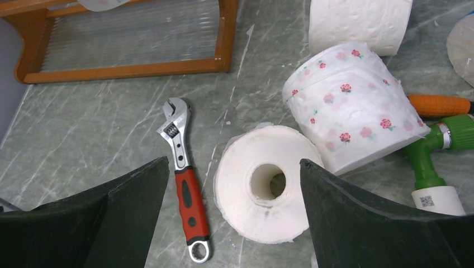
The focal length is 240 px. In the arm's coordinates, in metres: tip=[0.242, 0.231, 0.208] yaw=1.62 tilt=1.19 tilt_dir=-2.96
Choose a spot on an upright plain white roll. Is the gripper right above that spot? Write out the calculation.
Upright plain white roll: pixel (262, 185)
Going straight down, the gripper lands at: (275, 182)
Offset right in the picture ≈ -0.011 m
Offset up in the picture ≈ -0.003 m
Picture right, in the arm's axes = (cos(yaw), sin(yaw)) = (cos(1.62), sin(1.62)) = (-0.049, 0.999)
Picture up, in the arm's axes = (-sin(yaw), cos(yaw)) = (-0.999, -0.049)
Move = offset right * picture right + offset up * picture up = -0.011 * (-0.049, 0.999) + (-0.003) * (-0.999, -0.049) = (0.004, -0.011) m
Target = tip + move = (0.242, 0.231) + (0.004, -0.011) = (0.246, 0.220) m
Length of the move = sqrt(0.004^2 + (-0.011)^2) = 0.012 m
Lined up (within 0.02 m)? 0.012 < 0.02, so yes
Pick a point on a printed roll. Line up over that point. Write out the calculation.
Printed roll: pixel (352, 106)
Going straight down, the gripper lands at: (275, 182)
Offset right in the picture ≈ 0.083 m
Offset up in the picture ≈ 0.064 m
Picture right, in the arm's axes = (cos(yaw), sin(yaw)) = (cos(1.62), sin(1.62)) = (-0.049, 0.999)
Picture up, in the arm's axes = (-sin(yaw), cos(yaw)) = (-0.999, -0.049)
Move = offset right * picture right + offset up * picture up = 0.083 * (-0.049, 0.999) + 0.064 * (-0.999, -0.049) = (-0.068, 0.080) m
Target = tip + move = (0.242, 0.231) + (-0.068, 0.080) = (0.174, 0.311) m
Length of the move = sqrt((-0.068)^2 + 0.080^2) = 0.105 m
Lined up already (within 0.02 m)? 0.105 >= 0.02, so no
